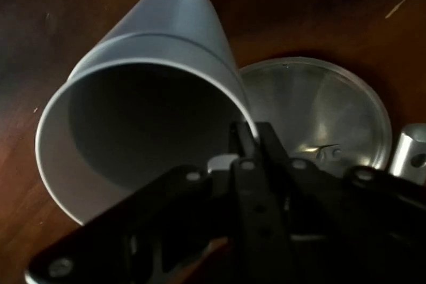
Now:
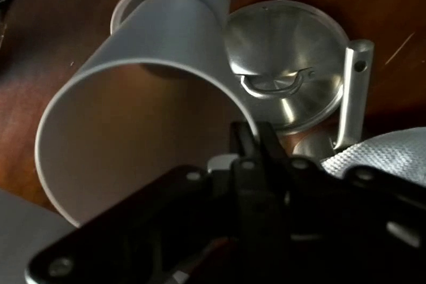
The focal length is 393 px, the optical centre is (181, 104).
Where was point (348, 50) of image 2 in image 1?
[404, 137]
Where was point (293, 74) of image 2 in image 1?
[313, 150]
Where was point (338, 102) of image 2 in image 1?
hidden
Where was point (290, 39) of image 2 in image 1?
[313, 106]
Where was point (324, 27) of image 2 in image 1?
[357, 96]
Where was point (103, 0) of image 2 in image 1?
[81, 37]
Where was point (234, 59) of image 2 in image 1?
hidden
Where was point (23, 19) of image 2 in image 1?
out of view
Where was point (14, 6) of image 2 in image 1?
out of view
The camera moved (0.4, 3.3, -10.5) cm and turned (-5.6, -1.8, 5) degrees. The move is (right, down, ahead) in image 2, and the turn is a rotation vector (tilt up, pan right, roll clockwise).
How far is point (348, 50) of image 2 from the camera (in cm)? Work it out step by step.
Match in image 1: (404, 137)
Lens distortion: small
Without the rotation = (404, 137) rotated by (5.6, 1.8, -5) degrees = (421, 78)
Parallax in x = 421 - 348 = 73 px
Pixels from centre = 421 - 181 = 240 px
Depth = (focal length * move right - pixels from centre * move ahead) / parallax = (393 * 0.4 - 240 * (-10.5)) / 73 = (157.2 - (-2520)) / 73 = 2677.2 / 73 = 36.7 cm
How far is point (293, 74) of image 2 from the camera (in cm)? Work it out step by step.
Match in image 1: (313, 150)
Lens distortion: small
Without the rotation = (313, 150) rotated by (5.6, 1.8, -5) degrees = (328, 99)
Parallax in x = 328 - 293 = 35 px
Pixels from centre = 328 - 181 = 147 px
Depth = (focal length * move right - pixels from centre * move ahead) / parallax = (393 * 0.4 - 147 * (-10.5)) / 35 = (157.2 - (-1543.5)) / 35 = 1700.7 / 35 = 48.6 cm
